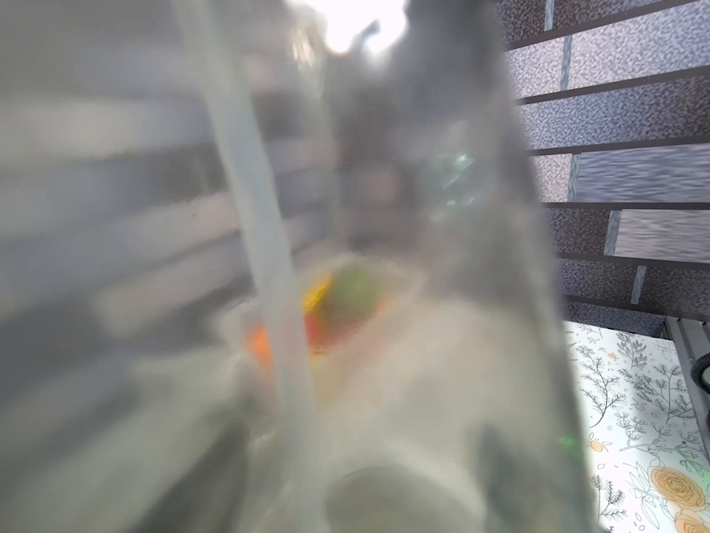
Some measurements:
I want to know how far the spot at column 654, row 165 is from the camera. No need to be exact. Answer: 18 in.
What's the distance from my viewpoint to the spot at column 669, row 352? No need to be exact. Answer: 18 in.
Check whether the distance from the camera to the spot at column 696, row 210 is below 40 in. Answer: Yes.
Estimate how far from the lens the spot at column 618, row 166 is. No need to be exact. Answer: 19 in.
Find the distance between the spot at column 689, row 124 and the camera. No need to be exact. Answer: 17 in.
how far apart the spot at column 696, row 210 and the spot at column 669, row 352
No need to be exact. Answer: 8 in.
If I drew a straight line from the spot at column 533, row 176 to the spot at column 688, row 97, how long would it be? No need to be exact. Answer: 8 in.
